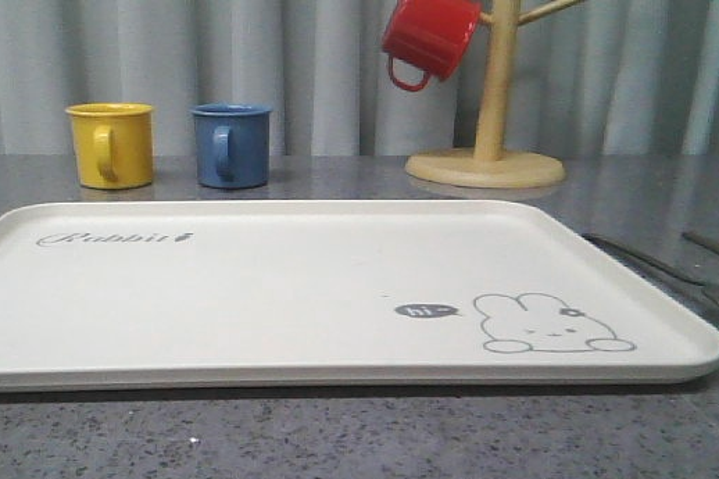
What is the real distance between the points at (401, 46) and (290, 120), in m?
0.223
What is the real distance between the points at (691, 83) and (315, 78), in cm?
42.2
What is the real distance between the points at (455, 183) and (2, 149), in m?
0.550
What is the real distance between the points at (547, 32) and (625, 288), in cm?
52.8
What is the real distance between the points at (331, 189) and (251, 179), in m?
0.193
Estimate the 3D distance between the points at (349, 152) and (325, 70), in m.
0.091
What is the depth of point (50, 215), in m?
0.502
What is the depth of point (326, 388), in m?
0.275
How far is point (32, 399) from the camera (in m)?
0.273
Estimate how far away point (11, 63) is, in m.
0.733
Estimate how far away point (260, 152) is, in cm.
61.3
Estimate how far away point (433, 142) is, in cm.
77.0
